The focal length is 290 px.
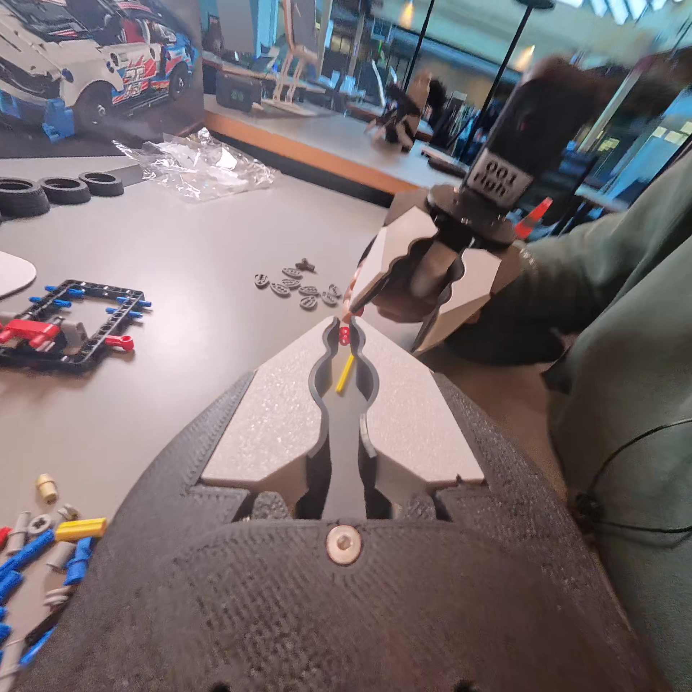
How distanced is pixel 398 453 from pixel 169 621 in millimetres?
49

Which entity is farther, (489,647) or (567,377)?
(567,377)

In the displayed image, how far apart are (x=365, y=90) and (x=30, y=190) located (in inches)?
216.64

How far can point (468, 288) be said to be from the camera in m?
0.170

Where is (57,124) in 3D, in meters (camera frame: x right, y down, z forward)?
(-0.385, -0.296, 0.388)

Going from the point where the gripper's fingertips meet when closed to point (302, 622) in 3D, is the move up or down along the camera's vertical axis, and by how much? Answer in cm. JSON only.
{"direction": "down", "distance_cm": 5.4}

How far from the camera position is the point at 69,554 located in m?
0.124

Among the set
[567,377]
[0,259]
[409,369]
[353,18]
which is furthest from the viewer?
[353,18]

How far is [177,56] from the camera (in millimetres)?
470

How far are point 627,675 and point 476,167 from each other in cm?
25.6

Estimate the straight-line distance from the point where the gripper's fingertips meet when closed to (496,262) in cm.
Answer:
11.6

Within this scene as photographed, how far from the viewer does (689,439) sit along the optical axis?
0.554 ft

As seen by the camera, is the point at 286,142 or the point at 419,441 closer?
the point at 419,441

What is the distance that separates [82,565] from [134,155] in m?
0.555

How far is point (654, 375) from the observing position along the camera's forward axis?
0.667 feet

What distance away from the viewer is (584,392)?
24.6 centimetres

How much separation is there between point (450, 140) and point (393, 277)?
389.5 centimetres

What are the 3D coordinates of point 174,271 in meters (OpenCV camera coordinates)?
(-0.171, -0.075, 0.290)

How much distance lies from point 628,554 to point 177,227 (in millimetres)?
492

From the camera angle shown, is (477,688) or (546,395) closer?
(477,688)

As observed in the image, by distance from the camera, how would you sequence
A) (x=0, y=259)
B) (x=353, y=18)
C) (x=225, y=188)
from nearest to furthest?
1. (x=0, y=259)
2. (x=225, y=188)
3. (x=353, y=18)

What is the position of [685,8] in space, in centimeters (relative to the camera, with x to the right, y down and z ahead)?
(437.9, -435.1, 374.6)

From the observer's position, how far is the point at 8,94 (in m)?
0.340

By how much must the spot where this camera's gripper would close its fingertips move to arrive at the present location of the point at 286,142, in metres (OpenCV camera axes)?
(-0.124, -0.408, 0.450)

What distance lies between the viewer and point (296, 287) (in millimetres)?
323

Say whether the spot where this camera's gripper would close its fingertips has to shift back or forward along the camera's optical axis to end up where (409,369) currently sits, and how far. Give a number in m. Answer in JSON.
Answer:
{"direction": "back", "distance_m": 0.054}

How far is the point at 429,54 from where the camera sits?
166.03 inches
